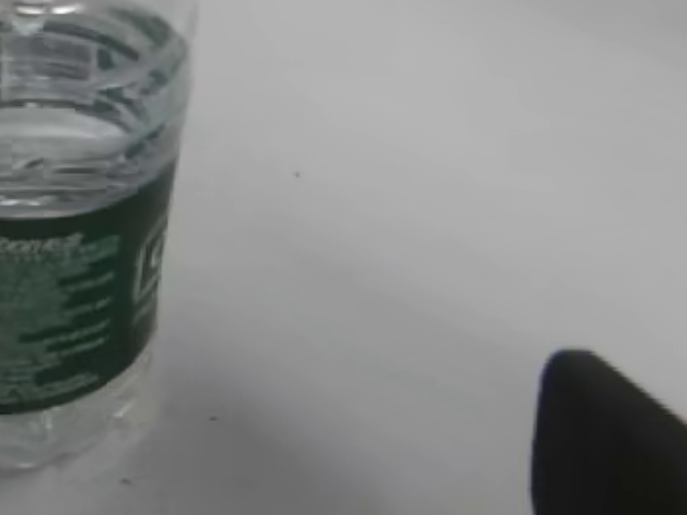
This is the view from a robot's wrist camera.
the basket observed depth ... not found
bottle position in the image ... [26, 152]
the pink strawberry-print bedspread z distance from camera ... not in view
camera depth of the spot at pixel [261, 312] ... 244 millimetres
